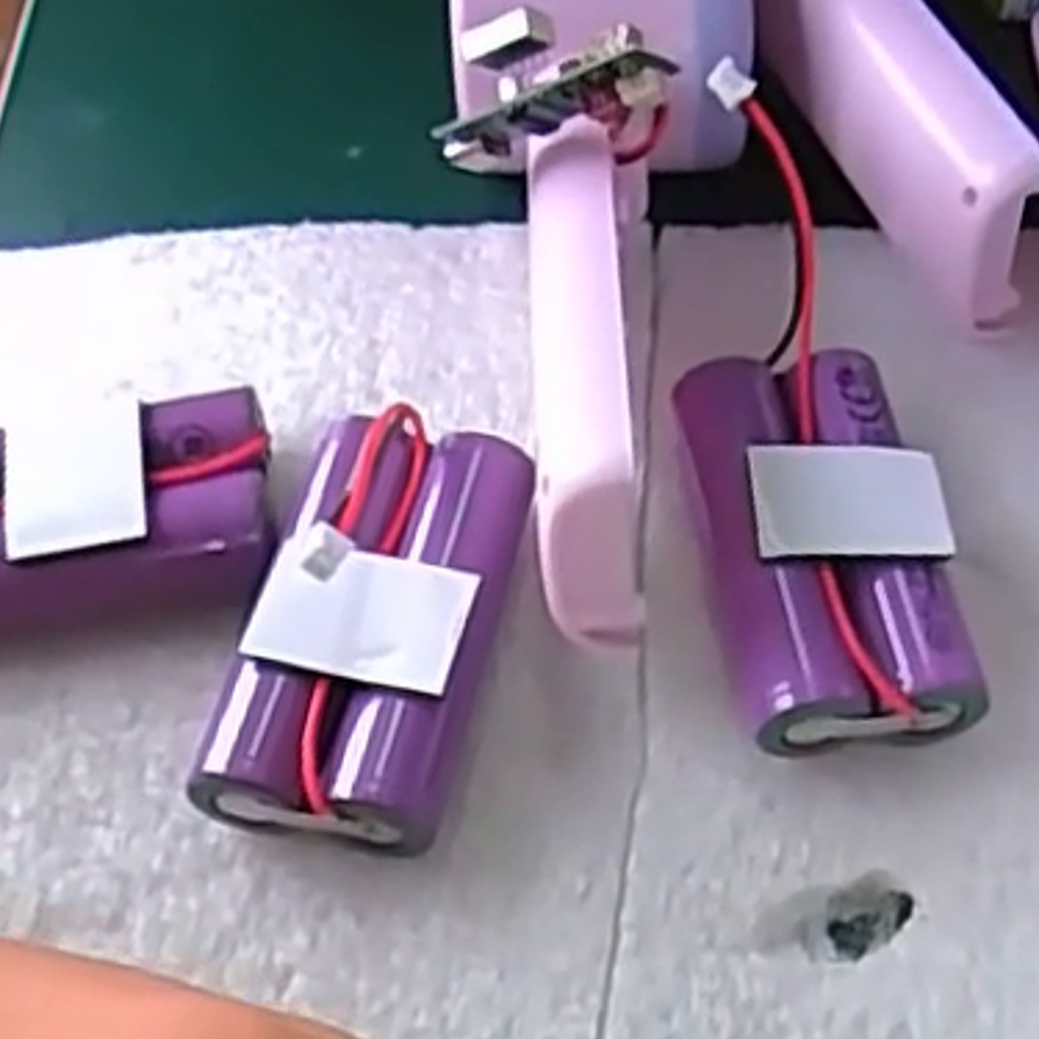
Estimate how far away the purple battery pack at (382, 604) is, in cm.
25.4
